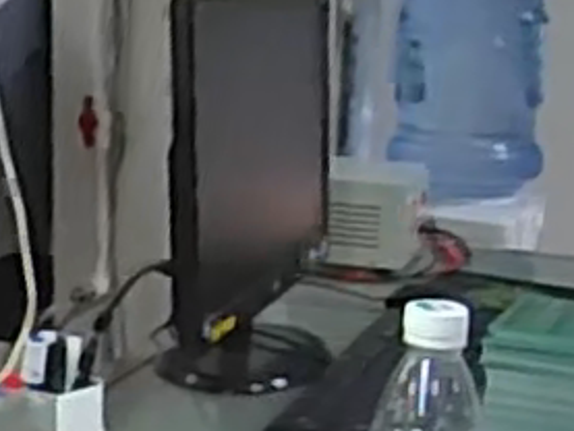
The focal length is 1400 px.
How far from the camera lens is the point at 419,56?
1.968 m

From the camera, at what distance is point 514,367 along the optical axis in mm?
947

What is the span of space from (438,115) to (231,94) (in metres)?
0.512

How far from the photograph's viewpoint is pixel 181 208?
3.792 feet

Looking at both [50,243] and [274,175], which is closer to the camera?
[274,175]

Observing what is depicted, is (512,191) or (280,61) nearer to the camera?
(280,61)

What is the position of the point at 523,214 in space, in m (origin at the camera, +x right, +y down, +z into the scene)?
(0.318, -0.002, 1.873)

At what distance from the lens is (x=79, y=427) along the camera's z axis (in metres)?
0.930

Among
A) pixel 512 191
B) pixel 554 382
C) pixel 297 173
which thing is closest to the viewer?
pixel 554 382

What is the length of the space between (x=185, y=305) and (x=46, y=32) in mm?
764

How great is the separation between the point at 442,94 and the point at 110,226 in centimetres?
49.7

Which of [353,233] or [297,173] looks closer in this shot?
[297,173]

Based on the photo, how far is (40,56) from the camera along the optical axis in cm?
181.6

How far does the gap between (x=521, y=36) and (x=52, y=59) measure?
2.139 ft

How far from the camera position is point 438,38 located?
6.451ft

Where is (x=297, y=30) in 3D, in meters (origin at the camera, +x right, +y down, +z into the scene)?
(0.012, -0.195, 1.488)

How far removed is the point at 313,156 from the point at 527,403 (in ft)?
1.825

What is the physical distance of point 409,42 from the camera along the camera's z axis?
1975 millimetres

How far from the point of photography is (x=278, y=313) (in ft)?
5.501

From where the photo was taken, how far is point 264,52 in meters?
1.502

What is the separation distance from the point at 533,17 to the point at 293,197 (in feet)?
2.187

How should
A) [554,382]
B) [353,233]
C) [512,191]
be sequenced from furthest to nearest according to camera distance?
[512,191] > [353,233] > [554,382]

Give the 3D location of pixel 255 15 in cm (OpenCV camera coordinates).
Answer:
(-3.2, -21.3, 151.6)
